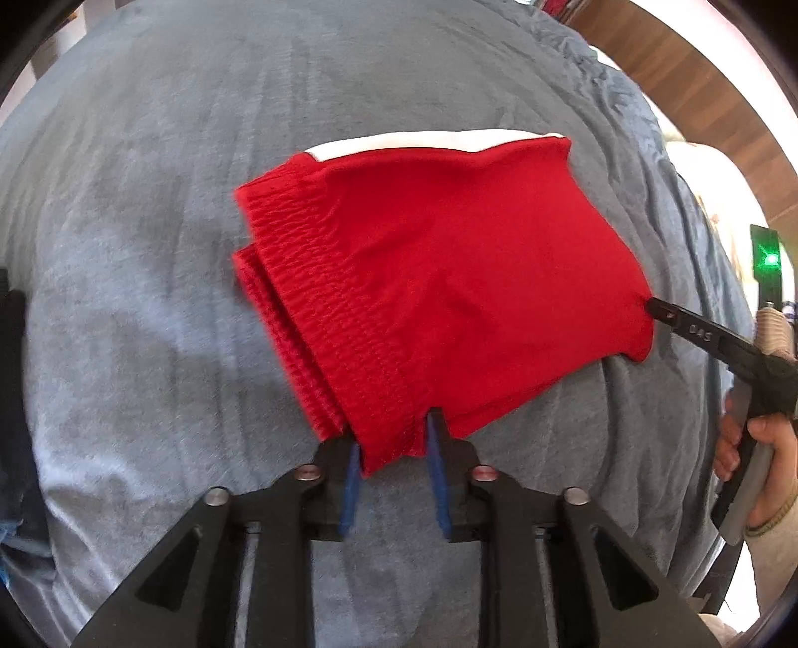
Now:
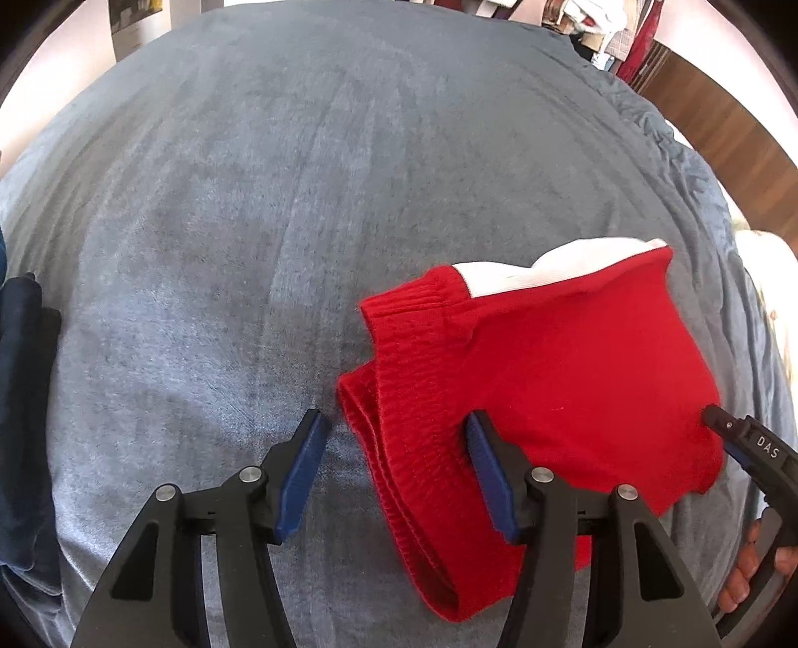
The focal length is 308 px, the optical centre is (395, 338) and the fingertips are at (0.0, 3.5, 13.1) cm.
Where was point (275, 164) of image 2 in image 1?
[183, 124]
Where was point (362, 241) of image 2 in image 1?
[253, 164]
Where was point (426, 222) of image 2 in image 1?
[305, 141]
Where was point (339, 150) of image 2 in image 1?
[234, 102]
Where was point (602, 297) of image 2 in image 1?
[490, 176]
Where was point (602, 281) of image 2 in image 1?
[486, 160]
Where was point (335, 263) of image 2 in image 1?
[231, 184]
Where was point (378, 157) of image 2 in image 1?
[267, 100]
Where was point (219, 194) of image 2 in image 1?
[140, 157]
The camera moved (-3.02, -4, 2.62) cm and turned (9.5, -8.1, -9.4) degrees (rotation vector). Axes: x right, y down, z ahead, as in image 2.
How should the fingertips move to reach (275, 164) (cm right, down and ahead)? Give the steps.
Match in image 1: (183, 124)
Lens distortion: too large to triangulate
Depth by eye ≈ 15.3 cm
Right of the camera ≈ -7.2 cm
Down from the camera ≈ -10.5 cm
Offset = (right, down, depth) − fingertips = (-7.2, -10.5, 15.3) − (0.0, 3.5, 13.1) = (-7.2, -14.0, 2.2) cm
Between the fingers? no
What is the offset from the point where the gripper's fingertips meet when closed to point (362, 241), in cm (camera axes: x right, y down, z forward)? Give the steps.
Match in image 1: (253, 164)
Lens distortion: too large to triangulate
Depth by eye ≈ 14.5 cm
Right of the camera ≈ -1.6 cm
Down from the camera ≈ -4.8 cm
Offset = (right, down, depth) − fingertips = (-1.6, -4.8, 14.5) − (0.0, 3.5, 13.1) = (-1.6, -8.3, 1.4) cm
Between the fingers? no
